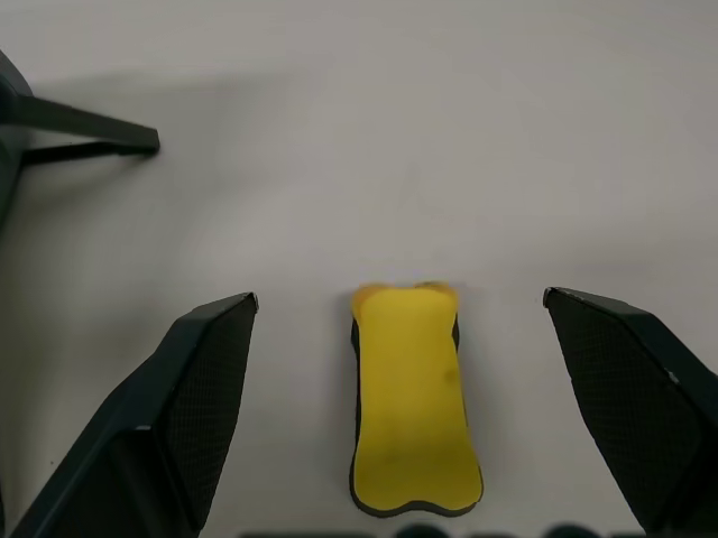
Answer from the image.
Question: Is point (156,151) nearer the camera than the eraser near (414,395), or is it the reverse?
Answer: the eraser near (414,395)

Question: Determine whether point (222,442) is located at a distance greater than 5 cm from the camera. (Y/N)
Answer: Y

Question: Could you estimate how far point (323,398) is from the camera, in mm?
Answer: 151 mm

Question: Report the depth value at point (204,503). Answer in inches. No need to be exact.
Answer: 3 in

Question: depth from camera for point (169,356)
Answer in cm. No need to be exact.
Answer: 7 cm

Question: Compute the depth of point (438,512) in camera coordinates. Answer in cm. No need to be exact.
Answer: 12 cm

